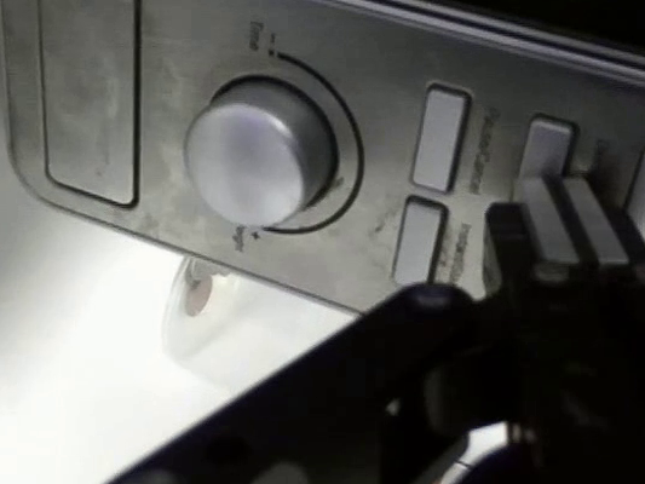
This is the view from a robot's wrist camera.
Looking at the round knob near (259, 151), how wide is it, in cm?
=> 3.4
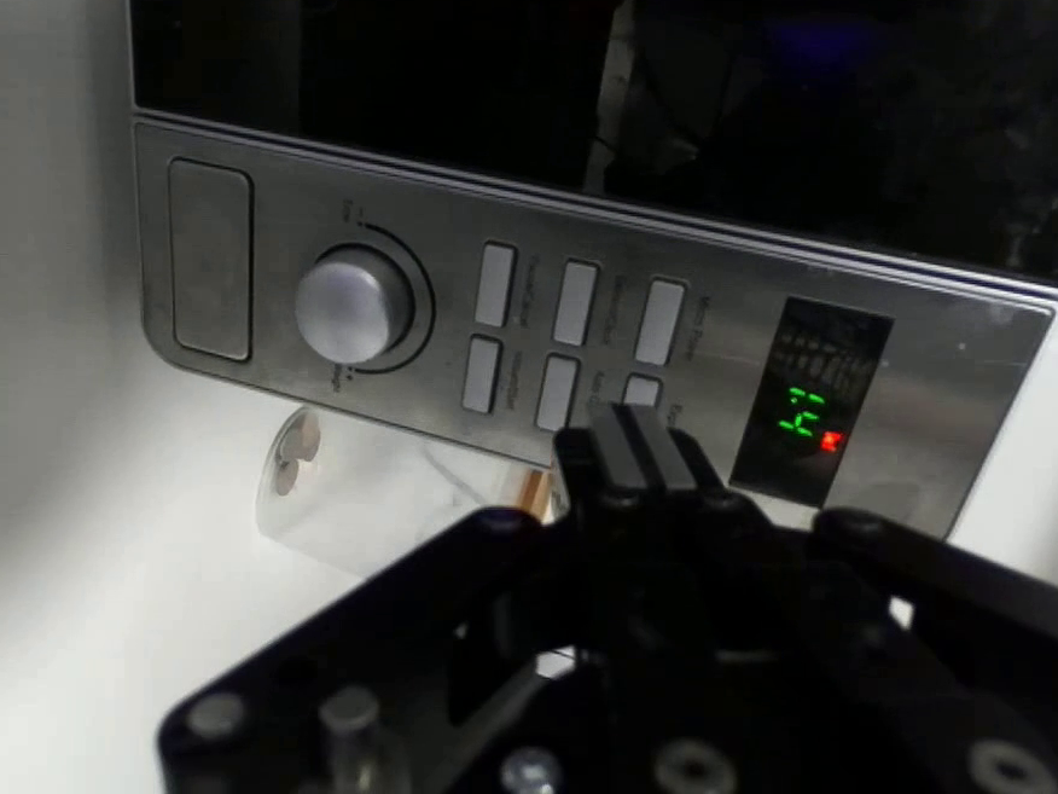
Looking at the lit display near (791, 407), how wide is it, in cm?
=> 2.4
